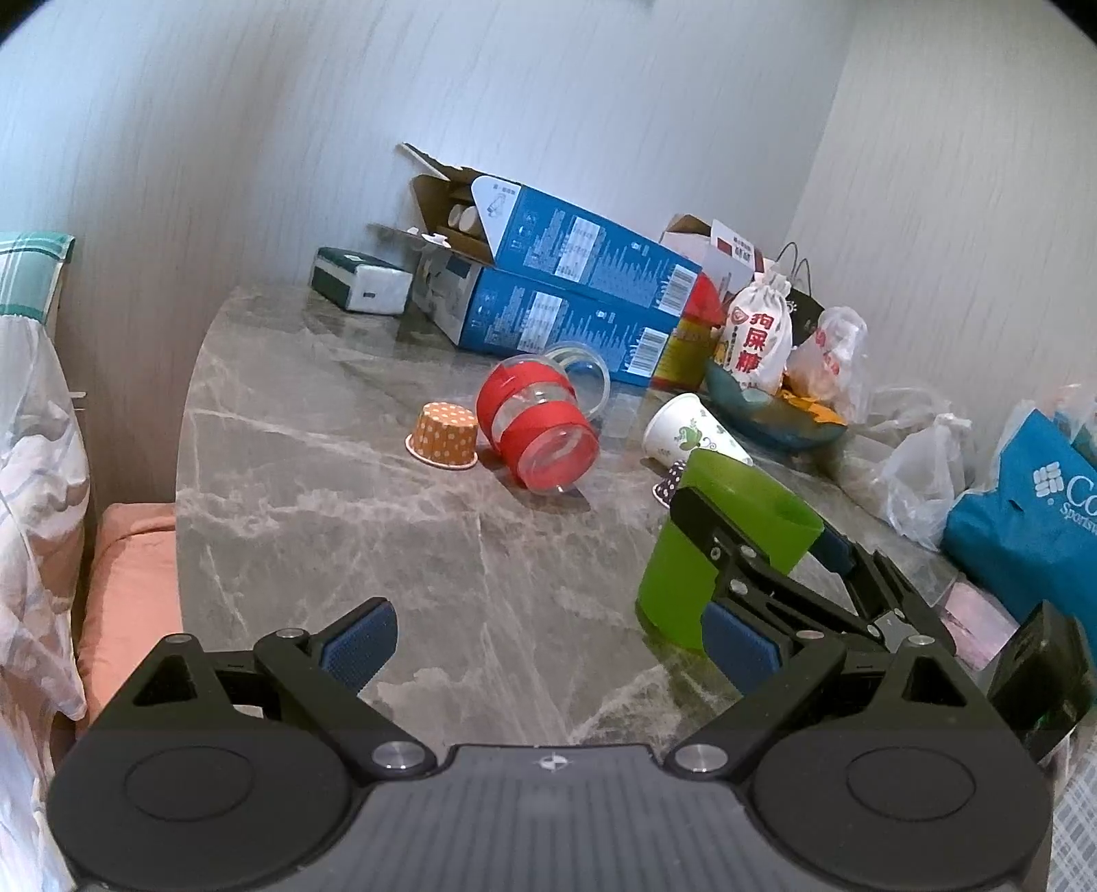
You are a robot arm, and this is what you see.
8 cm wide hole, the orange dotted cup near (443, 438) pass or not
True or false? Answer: True.
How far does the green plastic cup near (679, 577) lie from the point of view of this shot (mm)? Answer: The depth is 225 mm.
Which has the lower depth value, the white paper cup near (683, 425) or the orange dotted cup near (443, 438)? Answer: The orange dotted cup is closest.
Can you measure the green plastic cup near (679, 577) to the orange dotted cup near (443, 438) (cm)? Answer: roughly 17.0 cm
